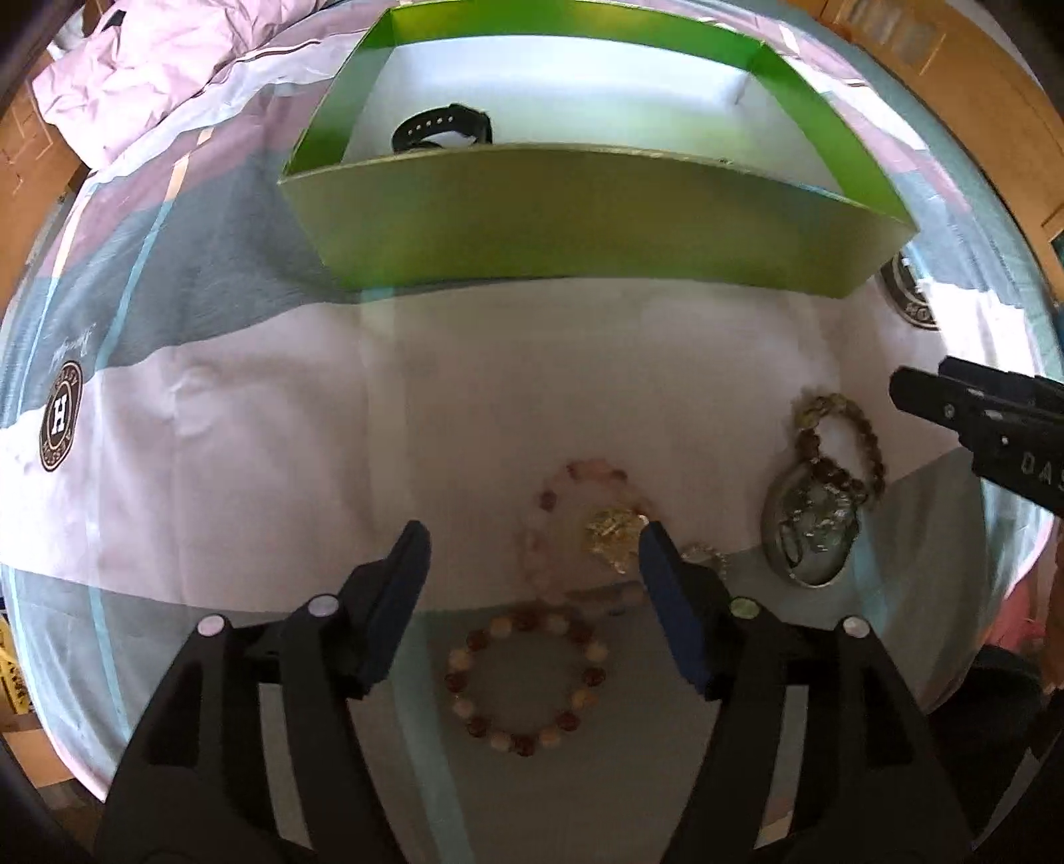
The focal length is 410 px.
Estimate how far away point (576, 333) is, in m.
0.161
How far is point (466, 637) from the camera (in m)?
0.128
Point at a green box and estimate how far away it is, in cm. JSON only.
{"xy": [419, 217], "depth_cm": 12.5}
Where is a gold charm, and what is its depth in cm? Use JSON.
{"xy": [611, 535], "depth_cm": 14.1}
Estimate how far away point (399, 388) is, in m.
0.151
